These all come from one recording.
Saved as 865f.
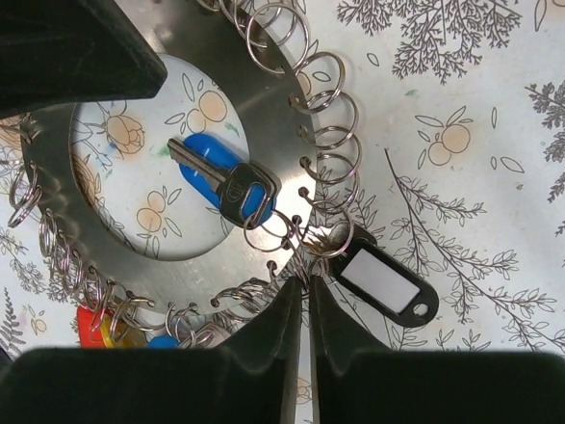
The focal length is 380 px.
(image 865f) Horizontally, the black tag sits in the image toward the right.
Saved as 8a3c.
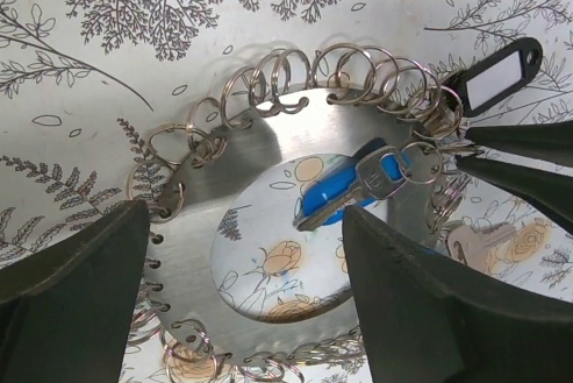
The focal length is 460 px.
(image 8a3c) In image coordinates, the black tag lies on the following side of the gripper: right.
